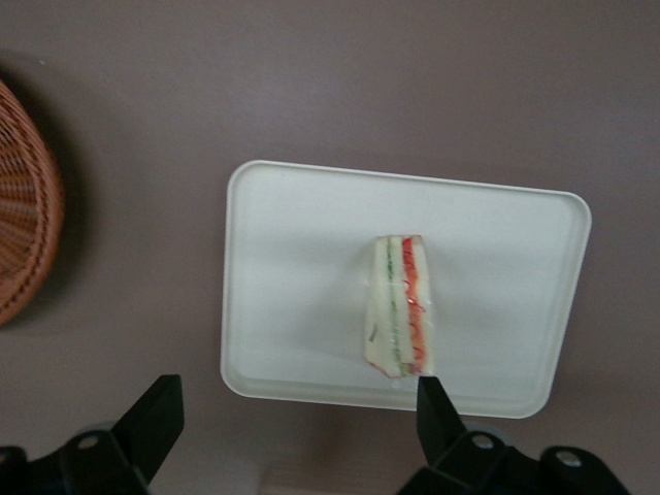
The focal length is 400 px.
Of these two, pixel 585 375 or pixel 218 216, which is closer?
pixel 218 216

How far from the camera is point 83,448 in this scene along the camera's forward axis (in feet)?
0.33

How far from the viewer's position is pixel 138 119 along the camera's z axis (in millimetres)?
399

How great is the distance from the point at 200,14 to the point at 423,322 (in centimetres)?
36.1

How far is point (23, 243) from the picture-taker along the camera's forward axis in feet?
1.35

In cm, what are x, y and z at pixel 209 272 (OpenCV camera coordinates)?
(-13.4, 2.2, 43.6)

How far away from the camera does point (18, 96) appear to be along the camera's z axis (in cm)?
39.3

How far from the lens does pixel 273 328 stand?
0.45m

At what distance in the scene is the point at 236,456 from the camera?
1.606 ft

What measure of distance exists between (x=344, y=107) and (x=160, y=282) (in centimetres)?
27.1

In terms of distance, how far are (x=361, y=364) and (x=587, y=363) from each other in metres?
0.26

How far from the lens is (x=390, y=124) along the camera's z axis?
0.40 metres

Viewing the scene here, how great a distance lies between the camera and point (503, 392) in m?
0.47

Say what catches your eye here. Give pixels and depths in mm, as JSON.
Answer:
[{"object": "sandwich", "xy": [400, 306], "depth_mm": 383}]

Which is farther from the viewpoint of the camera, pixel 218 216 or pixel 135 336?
pixel 135 336

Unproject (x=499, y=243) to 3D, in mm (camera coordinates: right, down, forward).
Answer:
(179, -10, 429)

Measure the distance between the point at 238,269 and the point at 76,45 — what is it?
0.27 metres

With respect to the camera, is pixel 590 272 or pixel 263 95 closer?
pixel 263 95
